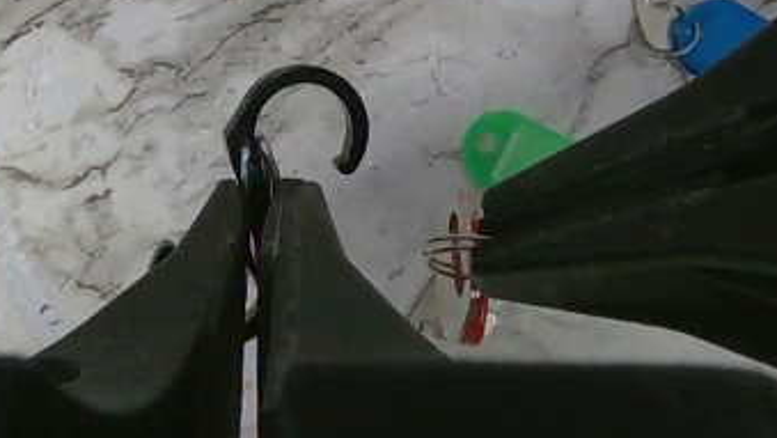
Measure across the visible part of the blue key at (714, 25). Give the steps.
Real span: about 2.2 cm
Edge pixels: (679, 53), (741, 5)
Span in pixels = sqrt((741 - 679)^2 + (53 - 5)^2) = 78 px
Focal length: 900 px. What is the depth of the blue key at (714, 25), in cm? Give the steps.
Distance from the camera = focal length * real span / span in pixels = 900 * 2.2 / 78 = 25.4 cm
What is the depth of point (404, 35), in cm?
24.4
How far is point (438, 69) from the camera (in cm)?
24.3
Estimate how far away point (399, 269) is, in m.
0.237
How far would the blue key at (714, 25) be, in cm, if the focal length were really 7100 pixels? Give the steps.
Distance from the camera = focal length * real span / span in pixels = 7100 * 2.2 / 78 = 200.3 cm
